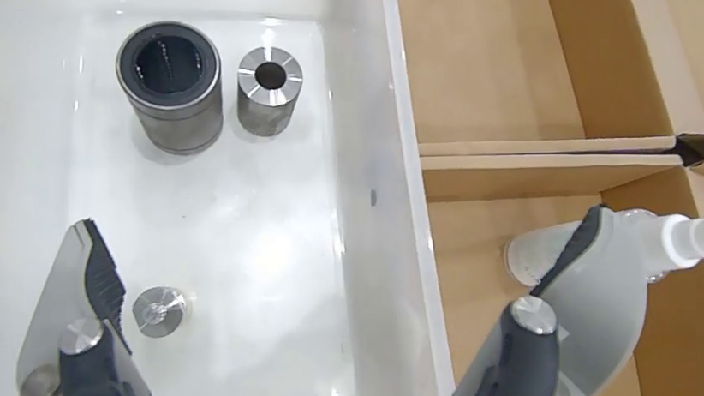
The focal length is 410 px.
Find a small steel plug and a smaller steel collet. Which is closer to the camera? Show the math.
Small steel plug: pixel (163, 308), depth: about 20.4 cm
Smaller steel collet: pixel (267, 87), depth: about 25.1 cm
Compare the depths: 20.4 < 25.1
Answer: small steel plug
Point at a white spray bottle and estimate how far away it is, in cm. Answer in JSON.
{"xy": [683, 236], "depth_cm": 18.1}
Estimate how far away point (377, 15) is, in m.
0.221
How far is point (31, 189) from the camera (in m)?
0.226
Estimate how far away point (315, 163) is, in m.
0.286
